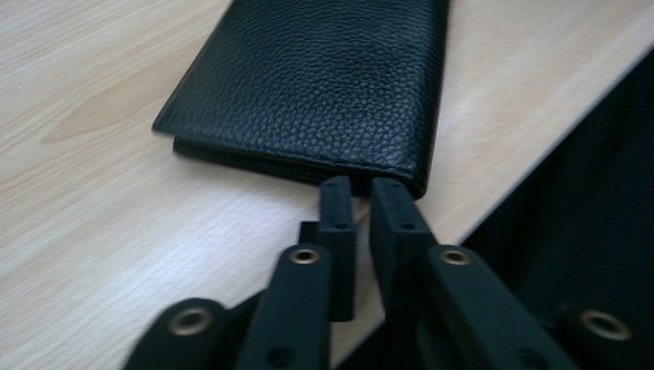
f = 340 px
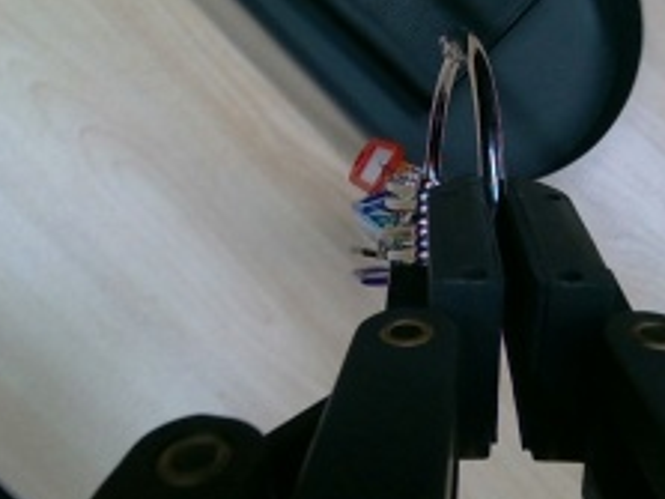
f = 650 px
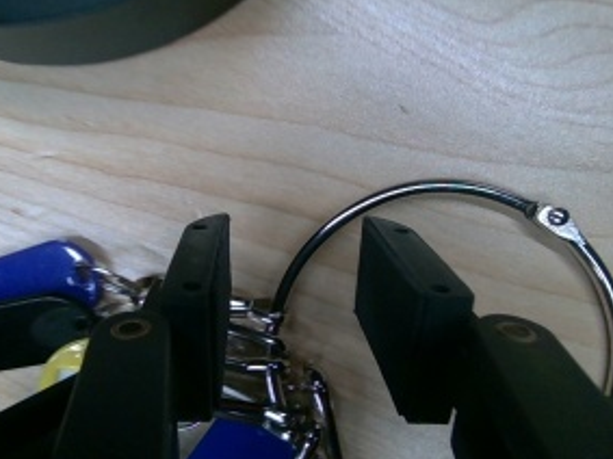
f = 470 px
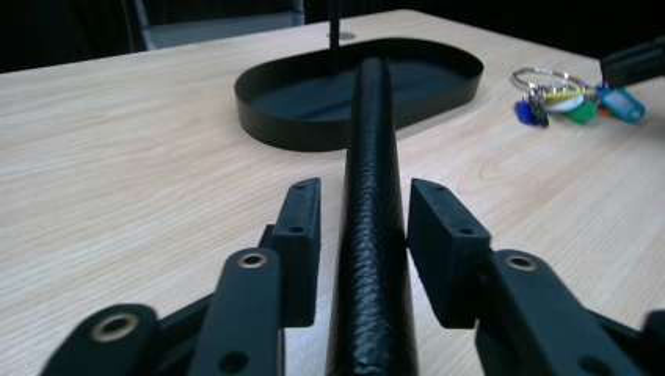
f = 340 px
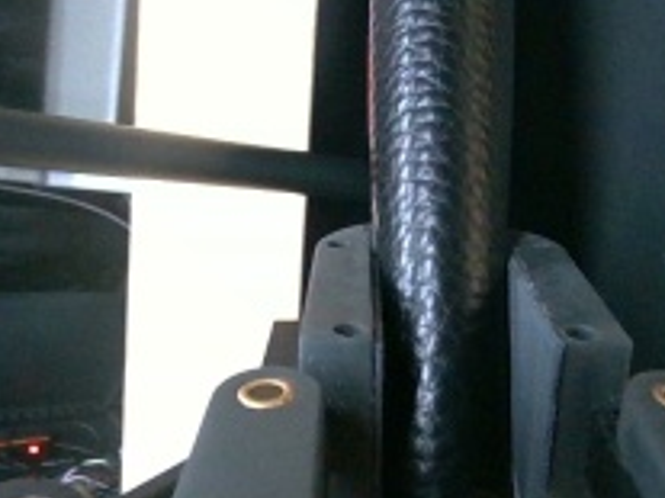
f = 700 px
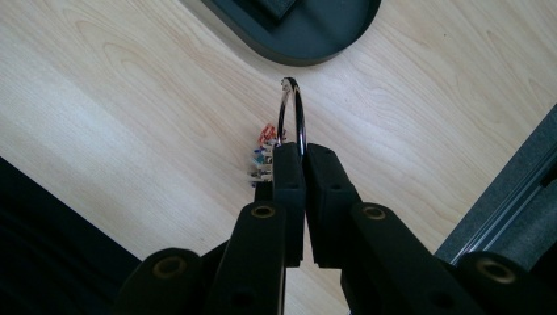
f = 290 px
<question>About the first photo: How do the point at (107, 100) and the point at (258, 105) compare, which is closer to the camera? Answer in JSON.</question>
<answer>{"value": "point at (258, 105)"}</answer>
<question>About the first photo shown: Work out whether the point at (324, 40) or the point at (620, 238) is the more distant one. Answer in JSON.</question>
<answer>{"value": "point at (324, 40)"}</answer>
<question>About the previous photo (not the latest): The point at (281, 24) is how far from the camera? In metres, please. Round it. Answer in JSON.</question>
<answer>{"value_m": 0.28}</answer>
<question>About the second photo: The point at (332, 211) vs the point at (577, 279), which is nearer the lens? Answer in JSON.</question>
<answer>{"value": "point at (577, 279)"}</answer>
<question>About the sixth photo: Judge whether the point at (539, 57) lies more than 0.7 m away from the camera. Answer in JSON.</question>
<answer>{"value": false}</answer>
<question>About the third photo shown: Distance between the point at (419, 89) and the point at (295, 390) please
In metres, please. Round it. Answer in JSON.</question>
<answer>{"value_m": 0.08}</answer>
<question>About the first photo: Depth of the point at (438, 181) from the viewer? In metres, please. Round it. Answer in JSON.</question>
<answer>{"value_m": 0.12}</answer>
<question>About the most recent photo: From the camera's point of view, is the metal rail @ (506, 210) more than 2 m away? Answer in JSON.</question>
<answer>{"value": false}</answer>
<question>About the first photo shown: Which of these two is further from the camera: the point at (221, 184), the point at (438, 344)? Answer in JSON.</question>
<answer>{"value": "point at (221, 184)"}</answer>
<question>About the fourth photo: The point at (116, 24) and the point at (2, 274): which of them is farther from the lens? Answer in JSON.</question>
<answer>{"value": "point at (116, 24)"}</answer>
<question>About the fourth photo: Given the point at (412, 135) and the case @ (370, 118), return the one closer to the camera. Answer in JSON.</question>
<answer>{"value": "case @ (370, 118)"}</answer>
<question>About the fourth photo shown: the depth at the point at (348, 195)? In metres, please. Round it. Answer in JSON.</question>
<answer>{"value_m": 0.13}</answer>
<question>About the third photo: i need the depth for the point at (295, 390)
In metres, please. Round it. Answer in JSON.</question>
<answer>{"value_m": 0.12}</answer>
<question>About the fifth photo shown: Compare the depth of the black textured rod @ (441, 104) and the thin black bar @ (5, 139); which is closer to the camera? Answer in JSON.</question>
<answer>{"value": "black textured rod"}</answer>
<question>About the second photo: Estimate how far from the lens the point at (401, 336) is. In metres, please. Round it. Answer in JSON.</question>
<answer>{"value_m": 0.08}</answer>
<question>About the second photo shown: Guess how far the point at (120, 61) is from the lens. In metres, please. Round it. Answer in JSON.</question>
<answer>{"value_m": 0.32}</answer>
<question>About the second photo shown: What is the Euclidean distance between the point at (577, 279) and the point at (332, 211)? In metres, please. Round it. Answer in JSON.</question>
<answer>{"value_m": 0.25}</answer>
